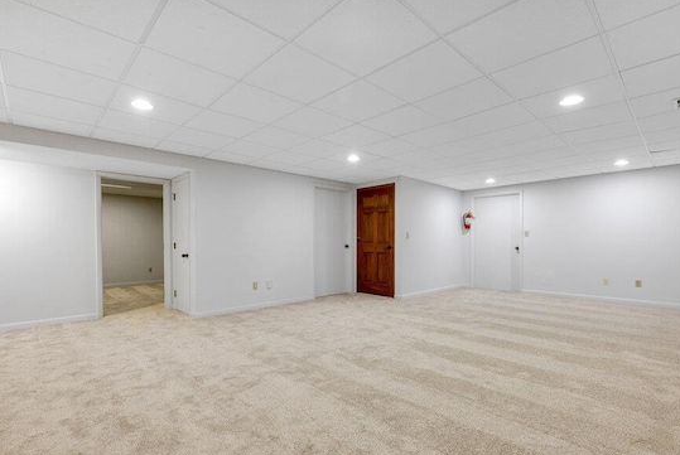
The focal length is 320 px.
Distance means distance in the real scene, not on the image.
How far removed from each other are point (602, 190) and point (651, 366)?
15.9ft

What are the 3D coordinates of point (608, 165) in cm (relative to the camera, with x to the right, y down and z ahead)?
(483, -109, 601)

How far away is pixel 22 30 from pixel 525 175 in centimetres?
750

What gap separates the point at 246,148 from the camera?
4.65 m

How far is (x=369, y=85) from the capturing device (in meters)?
2.83

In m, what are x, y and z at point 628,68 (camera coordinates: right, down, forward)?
(2.20, -1.20, 2.59)

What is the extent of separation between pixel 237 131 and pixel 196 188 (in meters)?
1.66

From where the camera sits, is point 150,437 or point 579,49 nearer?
point 150,437

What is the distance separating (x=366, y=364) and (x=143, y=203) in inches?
340

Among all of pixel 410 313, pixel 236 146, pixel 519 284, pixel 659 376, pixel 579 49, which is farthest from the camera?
pixel 519 284

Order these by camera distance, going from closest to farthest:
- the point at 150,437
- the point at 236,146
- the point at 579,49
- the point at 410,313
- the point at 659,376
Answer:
1. the point at 150,437
2. the point at 579,49
3. the point at 659,376
4. the point at 236,146
5. the point at 410,313

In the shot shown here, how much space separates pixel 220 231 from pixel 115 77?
9.94 ft

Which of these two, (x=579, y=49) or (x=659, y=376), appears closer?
(x=579, y=49)

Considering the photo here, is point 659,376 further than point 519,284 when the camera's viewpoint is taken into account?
No

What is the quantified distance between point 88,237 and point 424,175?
6.09 m

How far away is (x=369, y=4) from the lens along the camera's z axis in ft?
6.20

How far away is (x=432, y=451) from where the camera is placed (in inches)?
71.2

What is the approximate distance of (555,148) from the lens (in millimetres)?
4791

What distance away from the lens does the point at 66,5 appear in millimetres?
1838

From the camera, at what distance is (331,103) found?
3.20 m

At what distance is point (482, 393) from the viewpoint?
2.52 metres

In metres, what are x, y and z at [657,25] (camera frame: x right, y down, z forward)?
(1.93, -1.22, 2.08)

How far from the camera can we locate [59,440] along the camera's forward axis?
187cm
